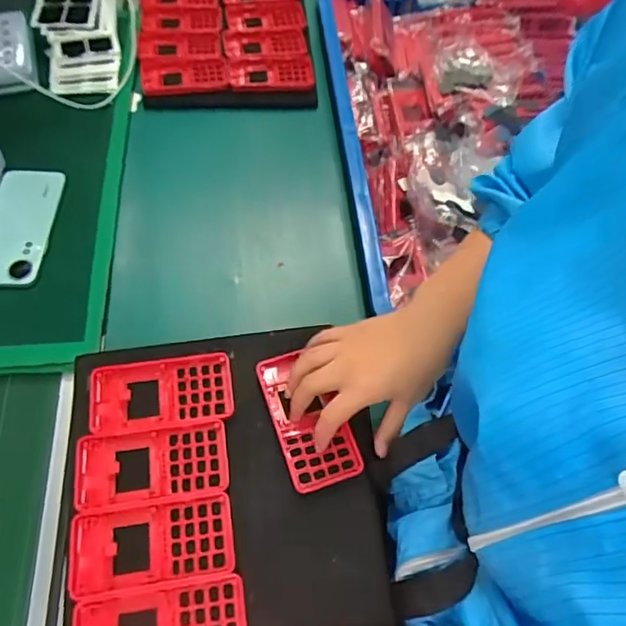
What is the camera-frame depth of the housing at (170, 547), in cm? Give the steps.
Edges: (69, 560), (234, 536)
Actual size across the line of sight: about 13.2 cm
Size in the image = sqrt((234 - 69)^2 + (560 - 536)^2) = 167 px
Focal length: about 530 px
Depth = focal length * actual size / size in the image = 530 * 13.2 / 167 = 41.9 cm
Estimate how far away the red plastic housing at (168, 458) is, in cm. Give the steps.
Edges: (74, 475), (228, 458)
Actual size across the line of sight: about 13.2 cm
Size in the image = sqrt((228 - 74)^2 + (475 - 458)^2) = 155 px
Depth = focal length * actual size / size in the image = 530 * 13.2 / 155 = 45.1 cm
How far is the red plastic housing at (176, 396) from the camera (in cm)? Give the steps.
Edges: (89, 404), (232, 386)
Actual size across the line of sight: about 13.1 cm
Size in the image = sqrt((232 - 89)^2 + (404 - 386)^2) = 144 px
Depth = focal length * actual size / size in the image = 530 * 13.1 / 144 = 48.2 cm
